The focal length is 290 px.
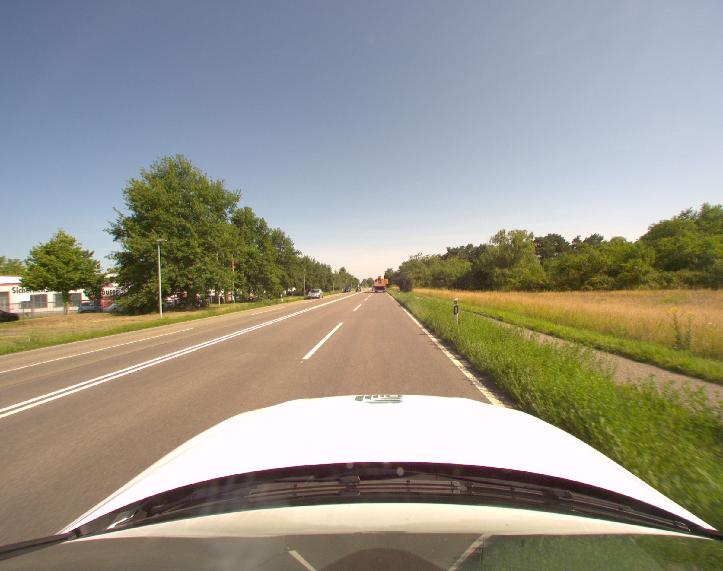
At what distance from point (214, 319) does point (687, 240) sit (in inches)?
1796

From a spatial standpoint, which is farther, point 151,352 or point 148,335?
point 148,335

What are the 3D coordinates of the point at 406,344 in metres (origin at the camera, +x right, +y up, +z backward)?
(1.17, -1.49, -7.51)

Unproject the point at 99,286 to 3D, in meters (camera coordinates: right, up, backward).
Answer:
(-23.03, -0.06, -26.93)

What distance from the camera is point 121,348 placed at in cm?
889

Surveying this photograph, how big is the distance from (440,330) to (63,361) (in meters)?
9.71

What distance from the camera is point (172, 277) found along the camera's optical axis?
90.2 feet

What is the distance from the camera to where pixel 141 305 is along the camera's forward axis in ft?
93.6

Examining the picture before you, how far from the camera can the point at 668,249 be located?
32.3 m

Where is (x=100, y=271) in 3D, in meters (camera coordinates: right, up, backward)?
(-24.05, 1.32, -28.25)

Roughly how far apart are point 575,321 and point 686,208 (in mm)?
49503

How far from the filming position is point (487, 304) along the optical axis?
1734 cm

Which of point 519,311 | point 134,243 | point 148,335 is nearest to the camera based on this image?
point 148,335

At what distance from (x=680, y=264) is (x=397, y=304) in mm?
33672

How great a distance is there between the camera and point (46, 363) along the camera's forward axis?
7327 millimetres

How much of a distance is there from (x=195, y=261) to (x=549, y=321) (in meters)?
29.4

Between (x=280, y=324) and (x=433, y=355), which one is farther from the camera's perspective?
(x=280, y=324)

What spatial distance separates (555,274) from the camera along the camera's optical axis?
4373 cm

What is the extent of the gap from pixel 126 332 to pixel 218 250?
80.4 ft

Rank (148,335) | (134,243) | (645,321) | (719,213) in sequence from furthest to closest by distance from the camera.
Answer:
(719,213) → (134,243) → (148,335) → (645,321)

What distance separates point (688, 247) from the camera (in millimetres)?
29623

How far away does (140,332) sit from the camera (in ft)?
43.4

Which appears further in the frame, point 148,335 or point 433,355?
point 148,335
